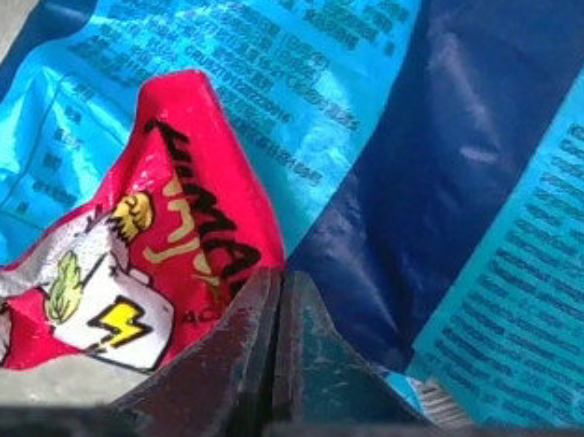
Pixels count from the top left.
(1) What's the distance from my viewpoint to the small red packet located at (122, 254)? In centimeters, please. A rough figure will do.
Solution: The small red packet located at (122, 254) appears at a camera distance of 16 centimeters.
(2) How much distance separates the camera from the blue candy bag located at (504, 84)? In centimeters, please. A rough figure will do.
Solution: The blue candy bag located at (504, 84) sits 14 centimeters from the camera.
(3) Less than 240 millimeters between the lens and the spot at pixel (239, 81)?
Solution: yes
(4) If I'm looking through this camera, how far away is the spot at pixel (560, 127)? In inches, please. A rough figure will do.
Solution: The spot at pixel (560, 127) is at a depth of 6 inches.
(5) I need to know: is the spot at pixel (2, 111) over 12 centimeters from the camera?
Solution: yes
